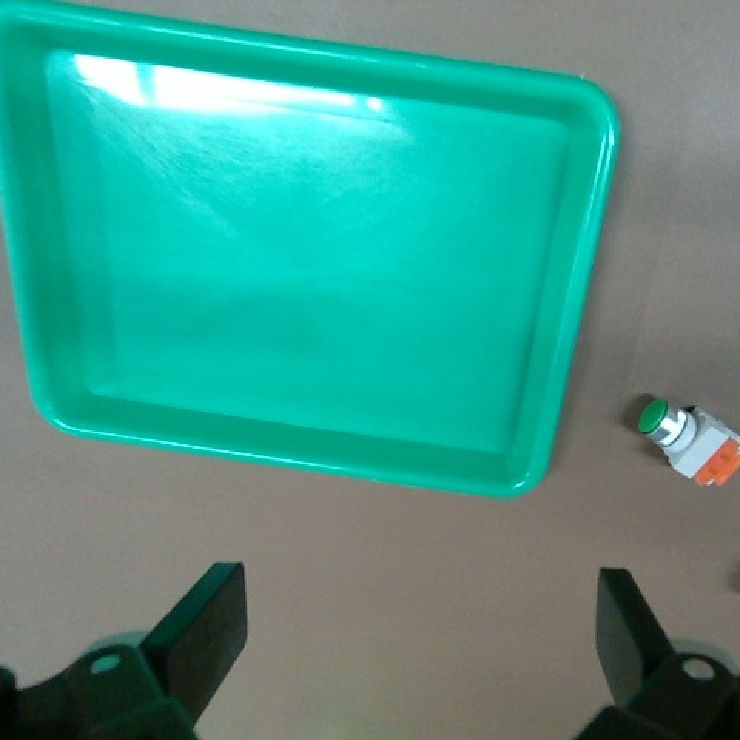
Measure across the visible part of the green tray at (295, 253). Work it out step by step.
Physical span ≈ 33.3 cm
Opposite edges: (1, 210), (584, 293)
Span in the image = √((584 − 1)² + (293 − 210)²) = 589 px
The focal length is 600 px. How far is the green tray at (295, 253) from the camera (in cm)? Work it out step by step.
Distance = focal length × physical span ÷ span in the image = 600 × 33.3 ÷ 589 = 33.9 cm
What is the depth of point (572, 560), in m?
0.444
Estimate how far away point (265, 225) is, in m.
0.357
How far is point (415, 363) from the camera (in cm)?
38.7
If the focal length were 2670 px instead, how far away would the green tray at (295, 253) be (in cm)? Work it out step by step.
Distance = focal length × physical span ÷ span in the image = 2670 × 33.3 ÷ 589 = 151.0 cm
